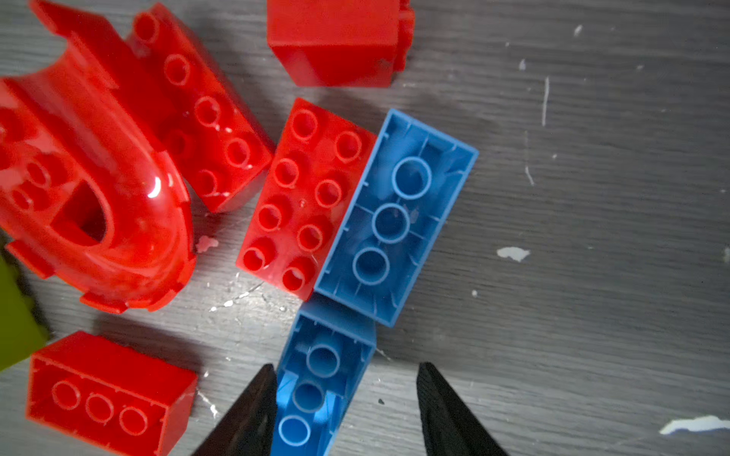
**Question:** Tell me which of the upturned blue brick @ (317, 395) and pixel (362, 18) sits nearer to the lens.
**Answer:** It looks like pixel (362, 18) is nearer.

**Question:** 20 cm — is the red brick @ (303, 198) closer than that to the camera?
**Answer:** yes

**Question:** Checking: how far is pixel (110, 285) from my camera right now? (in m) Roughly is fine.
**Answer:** Approximately 0.11 m.

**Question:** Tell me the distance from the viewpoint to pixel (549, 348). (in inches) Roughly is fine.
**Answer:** It's about 4 in away.

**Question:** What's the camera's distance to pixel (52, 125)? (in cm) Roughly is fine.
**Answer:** It's roughly 8 cm from the lens.

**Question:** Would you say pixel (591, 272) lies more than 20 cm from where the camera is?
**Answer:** no

